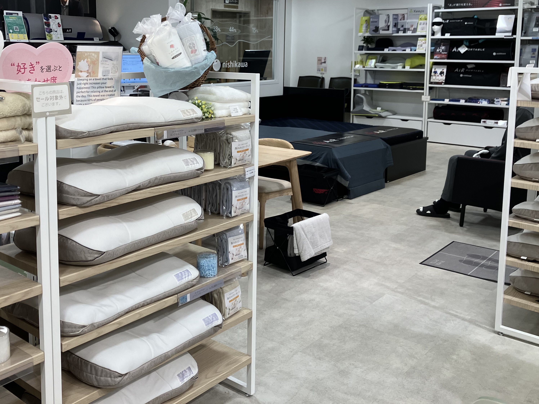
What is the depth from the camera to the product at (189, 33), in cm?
227.0
